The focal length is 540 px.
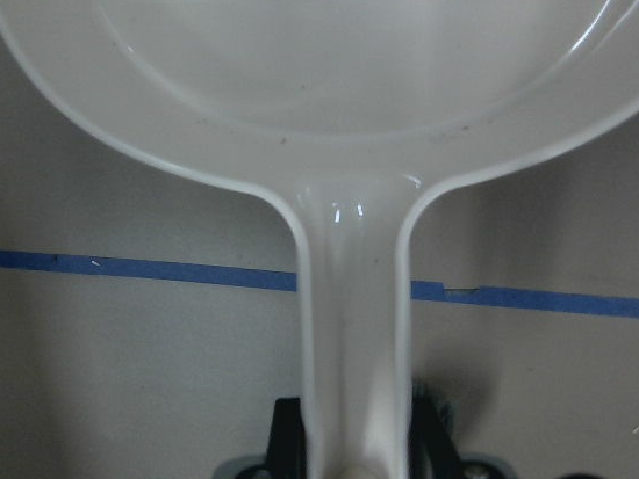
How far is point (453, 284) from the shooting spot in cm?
24.9

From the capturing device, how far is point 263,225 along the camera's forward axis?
0.250 meters

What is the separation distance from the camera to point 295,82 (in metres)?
0.215

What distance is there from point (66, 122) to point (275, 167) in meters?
0.119

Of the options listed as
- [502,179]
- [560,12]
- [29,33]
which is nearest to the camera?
[29,33]

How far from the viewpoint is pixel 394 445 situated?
156mm

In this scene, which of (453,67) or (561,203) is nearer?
(453,67)

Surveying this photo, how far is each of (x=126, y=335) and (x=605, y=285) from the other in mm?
235

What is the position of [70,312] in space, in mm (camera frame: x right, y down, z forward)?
(-131, 38, 281)

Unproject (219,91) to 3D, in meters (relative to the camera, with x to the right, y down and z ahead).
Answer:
(-0.040, -0.059, 0.212)

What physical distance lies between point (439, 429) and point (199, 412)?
0.624 feet

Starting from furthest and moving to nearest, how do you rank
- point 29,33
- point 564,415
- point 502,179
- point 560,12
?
1. point 564,415
2. point 502,179
3. point 560,12
4. point 29,33

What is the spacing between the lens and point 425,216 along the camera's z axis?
0.240 metres

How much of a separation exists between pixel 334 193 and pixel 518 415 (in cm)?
17.0

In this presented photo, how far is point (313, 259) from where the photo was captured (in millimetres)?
167

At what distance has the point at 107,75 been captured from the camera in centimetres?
18.5

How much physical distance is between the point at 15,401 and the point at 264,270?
0.577 feet

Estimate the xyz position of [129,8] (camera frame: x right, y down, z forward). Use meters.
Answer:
(-0.072, -0.087, 0.202)

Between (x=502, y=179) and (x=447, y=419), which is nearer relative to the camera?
(x=502, y=179)

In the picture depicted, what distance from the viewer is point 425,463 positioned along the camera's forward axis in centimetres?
12.9

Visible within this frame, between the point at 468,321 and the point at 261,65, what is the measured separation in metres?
0.149

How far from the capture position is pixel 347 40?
21.0 centimetres

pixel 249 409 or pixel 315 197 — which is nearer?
pixel 315 197
